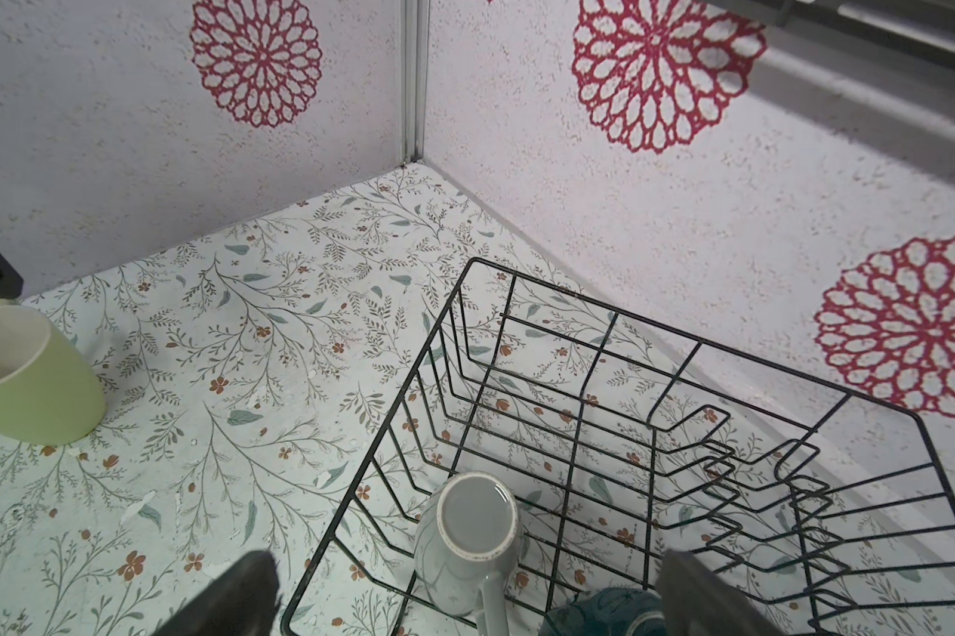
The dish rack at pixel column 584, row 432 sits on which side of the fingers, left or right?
Should be right.
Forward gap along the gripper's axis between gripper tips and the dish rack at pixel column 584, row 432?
29.7 cm ahead.
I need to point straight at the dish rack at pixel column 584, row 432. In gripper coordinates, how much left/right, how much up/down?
Go 13.1 cm to the right and 19.6 cm down.
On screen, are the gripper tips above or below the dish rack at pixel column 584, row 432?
In the picture, the gripper tips are below the dish rack at pixel column 584, row 432.
